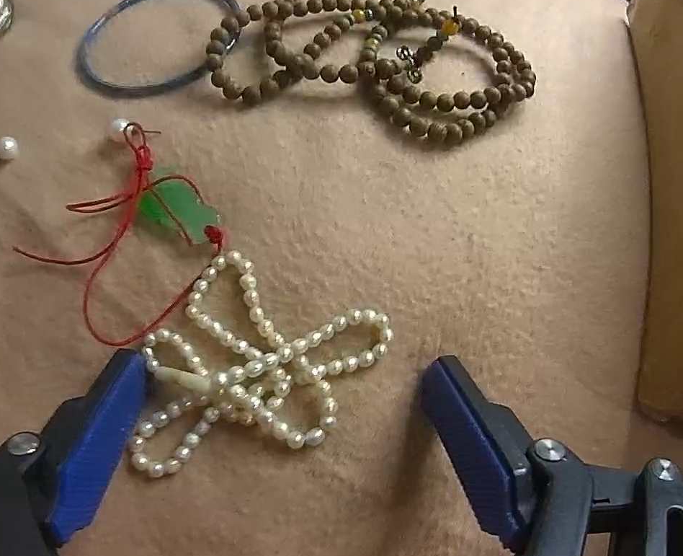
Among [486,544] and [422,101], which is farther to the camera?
[422,101]

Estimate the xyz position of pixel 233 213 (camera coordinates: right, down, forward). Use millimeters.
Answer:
(-31, -19, 126)

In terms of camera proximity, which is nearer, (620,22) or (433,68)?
(433,68)

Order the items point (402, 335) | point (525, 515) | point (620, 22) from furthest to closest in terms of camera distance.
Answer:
1. point (620, 22)
2. point (402, 335)
3. point (525, 515)

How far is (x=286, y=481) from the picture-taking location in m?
0.104

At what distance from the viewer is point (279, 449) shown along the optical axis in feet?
0.350

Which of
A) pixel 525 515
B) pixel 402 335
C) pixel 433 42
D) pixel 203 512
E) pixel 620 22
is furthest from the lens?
pixel 620 22

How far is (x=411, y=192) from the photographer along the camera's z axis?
0.136 m

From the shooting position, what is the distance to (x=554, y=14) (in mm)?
191

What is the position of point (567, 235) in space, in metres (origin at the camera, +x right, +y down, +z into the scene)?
(0.079, -0.013, 0.139)

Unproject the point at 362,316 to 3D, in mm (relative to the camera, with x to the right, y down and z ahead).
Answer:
(6, 10, 118)

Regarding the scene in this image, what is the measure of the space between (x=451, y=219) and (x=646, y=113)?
134 millimetres

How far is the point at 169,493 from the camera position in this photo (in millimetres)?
99

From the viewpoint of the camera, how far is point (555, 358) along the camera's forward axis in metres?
0.124

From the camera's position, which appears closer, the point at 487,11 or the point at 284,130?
the point at 284,130

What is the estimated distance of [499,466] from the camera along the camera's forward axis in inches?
2.80

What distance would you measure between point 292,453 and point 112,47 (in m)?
0.165

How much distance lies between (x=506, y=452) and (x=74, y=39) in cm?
20.9

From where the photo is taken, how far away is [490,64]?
0.537 ft

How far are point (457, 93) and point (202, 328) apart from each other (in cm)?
11.6

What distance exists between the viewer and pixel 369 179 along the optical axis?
13.5cm

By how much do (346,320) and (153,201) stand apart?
67 mm

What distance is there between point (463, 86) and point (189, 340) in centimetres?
13.4
